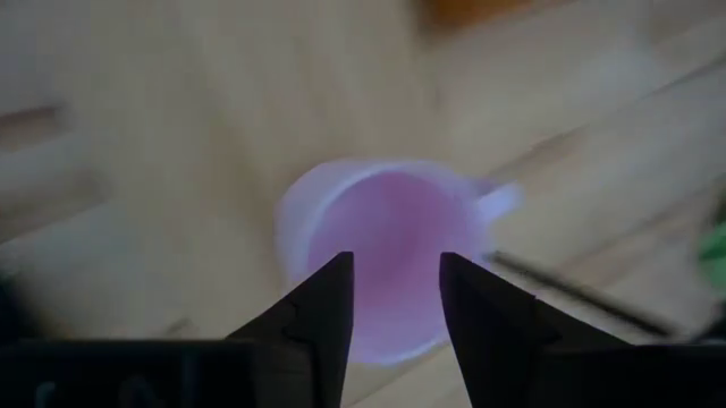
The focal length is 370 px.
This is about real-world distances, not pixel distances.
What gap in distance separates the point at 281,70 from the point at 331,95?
0.03 metres

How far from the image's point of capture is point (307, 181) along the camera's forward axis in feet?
0.78

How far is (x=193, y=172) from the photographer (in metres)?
0.22

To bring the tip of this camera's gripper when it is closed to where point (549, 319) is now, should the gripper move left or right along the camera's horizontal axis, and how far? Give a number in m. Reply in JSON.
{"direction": "right", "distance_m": 0.023}

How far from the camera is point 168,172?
21.2 centimetres

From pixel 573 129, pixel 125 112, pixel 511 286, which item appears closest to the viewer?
pixel 511 286

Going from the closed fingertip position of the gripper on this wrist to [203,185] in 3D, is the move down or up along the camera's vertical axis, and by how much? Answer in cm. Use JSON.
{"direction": "up", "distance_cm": 3.2}

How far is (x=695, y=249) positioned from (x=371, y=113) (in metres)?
0.50

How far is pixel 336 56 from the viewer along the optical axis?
0.23 m

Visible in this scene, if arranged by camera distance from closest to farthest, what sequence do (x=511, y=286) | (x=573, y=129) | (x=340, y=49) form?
1. (x=511, y=286)
2. (x=340, y=49)
3. (x=573, y=129)

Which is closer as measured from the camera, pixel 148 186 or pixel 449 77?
pixel 148 186

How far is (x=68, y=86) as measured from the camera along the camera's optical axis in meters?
0.19

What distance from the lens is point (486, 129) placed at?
1.063ft

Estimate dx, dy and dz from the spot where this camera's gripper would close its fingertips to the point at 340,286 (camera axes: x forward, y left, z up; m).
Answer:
(-0.024, 0.016, 0.001)

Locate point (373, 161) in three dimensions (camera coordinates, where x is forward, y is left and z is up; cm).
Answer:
(25.2, -0.6, 3.1)

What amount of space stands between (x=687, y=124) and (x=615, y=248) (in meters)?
0.17

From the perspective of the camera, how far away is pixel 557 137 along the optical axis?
0.35 meters

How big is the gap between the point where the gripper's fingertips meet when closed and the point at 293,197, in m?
0.14

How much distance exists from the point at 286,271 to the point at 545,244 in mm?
274

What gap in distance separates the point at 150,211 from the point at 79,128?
0.182 feet

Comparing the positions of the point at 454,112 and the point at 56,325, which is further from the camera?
the point at 454,112

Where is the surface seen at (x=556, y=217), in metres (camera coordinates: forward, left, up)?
(0.376, -0.197, -0.010)

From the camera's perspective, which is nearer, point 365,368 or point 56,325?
point 56,325

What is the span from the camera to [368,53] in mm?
237

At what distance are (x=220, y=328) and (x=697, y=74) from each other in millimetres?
550

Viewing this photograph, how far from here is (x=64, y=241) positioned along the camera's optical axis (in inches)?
9.00

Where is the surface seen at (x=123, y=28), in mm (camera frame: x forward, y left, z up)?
(191, 128, 94)
